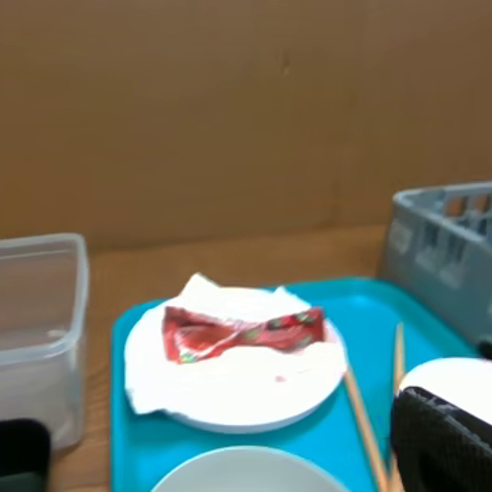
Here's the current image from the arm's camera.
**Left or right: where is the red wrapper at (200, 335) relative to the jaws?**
right

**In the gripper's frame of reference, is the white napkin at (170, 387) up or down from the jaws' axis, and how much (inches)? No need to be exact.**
down: 7

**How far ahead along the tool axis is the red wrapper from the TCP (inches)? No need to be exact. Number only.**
9

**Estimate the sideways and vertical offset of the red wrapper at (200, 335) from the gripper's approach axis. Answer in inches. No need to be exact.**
right: 1, then down: 6

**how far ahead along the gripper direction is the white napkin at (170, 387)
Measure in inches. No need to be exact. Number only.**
8

